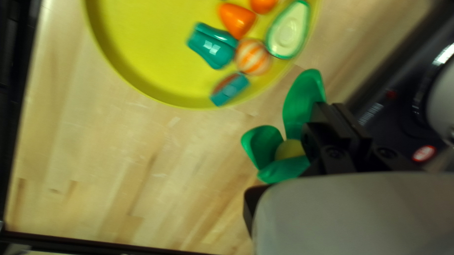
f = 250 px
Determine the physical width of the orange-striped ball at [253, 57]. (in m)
About 0.044 m.
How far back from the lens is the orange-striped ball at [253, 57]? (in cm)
About 30.0 cm.
